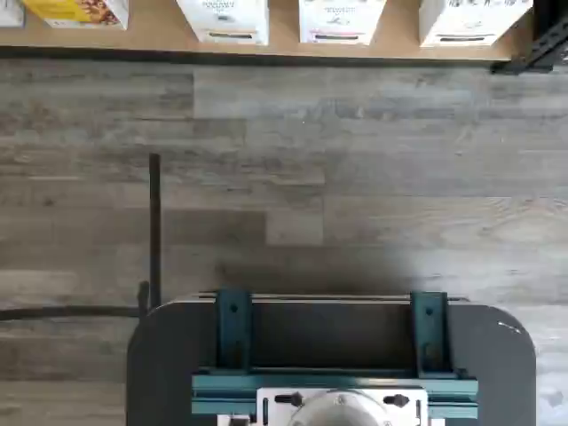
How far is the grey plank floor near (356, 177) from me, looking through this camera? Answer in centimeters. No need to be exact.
Somewhere near 99 cm.
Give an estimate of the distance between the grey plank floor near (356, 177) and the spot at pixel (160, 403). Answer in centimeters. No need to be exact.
Somewhere around 53 cm.
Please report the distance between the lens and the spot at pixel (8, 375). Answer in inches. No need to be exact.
It's about 39 in away.
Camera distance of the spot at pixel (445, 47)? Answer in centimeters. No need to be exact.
About 92 cm.
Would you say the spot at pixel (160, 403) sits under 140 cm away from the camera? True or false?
true
